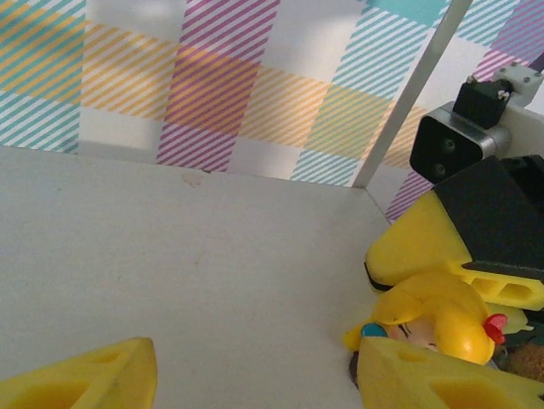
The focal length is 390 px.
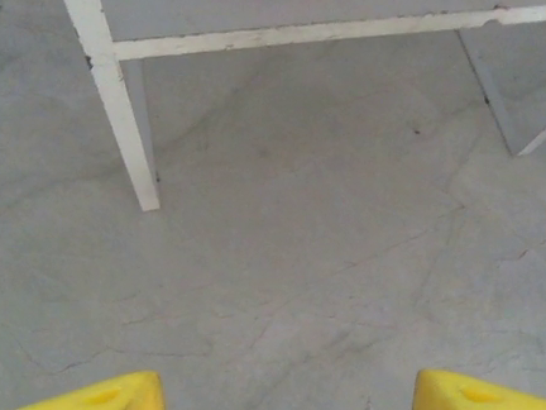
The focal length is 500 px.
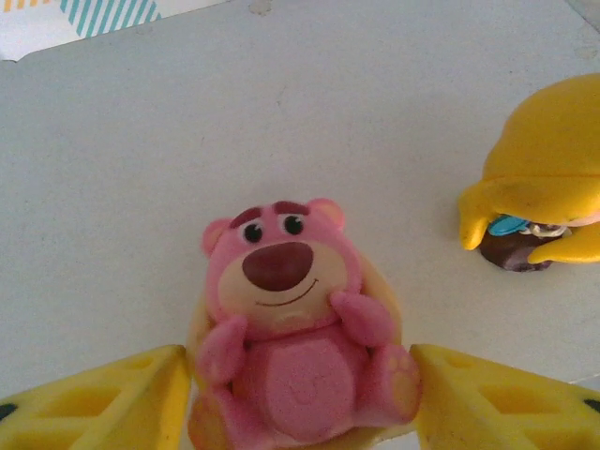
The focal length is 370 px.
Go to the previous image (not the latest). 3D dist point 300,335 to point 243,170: 12.3 cm.
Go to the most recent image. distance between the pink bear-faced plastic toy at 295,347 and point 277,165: 7.6 cm.
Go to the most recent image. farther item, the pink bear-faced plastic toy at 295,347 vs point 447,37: Point 447,37.
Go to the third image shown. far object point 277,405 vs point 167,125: Point 167,125.
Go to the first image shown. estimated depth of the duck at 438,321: 12.1 cm.
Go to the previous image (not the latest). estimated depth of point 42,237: 32.5 cm.
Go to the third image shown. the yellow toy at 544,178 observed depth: 7.4 cm.
